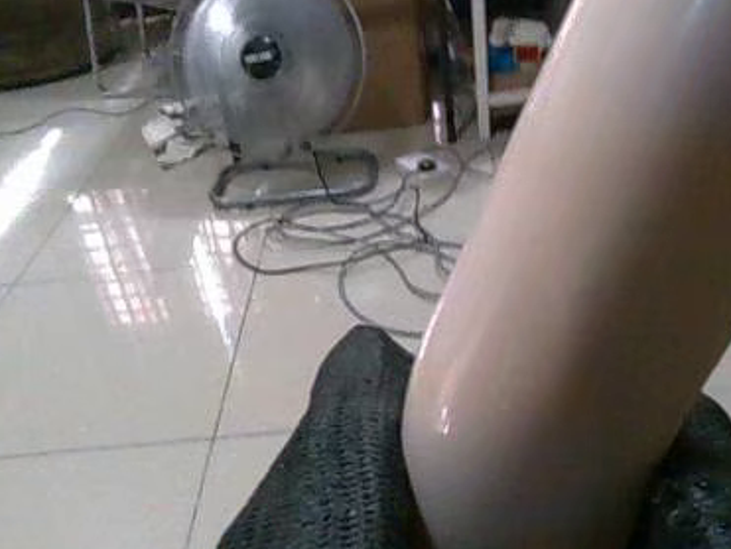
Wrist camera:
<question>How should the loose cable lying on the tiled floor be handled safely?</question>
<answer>The cable should be lifted gently and coiled loosely, without pulling hard on it or on whatever it is connected to.</answer>
<question>distance between the point at column 196, row 56 and the spot near column 664, row 197?</question>
<answer>174.2 centimeters.</answer>
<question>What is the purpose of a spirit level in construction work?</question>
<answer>A spirit level is used to check whether a surface is truly horizontal or vertical.</answer>
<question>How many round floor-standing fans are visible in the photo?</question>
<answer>There is one round floor-standing fan visible.</answer>
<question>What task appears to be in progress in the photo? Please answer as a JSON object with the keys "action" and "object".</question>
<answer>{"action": "holding or approaching with the gripper", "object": "smooth, glossy, pale beige elongated object"}</answer>
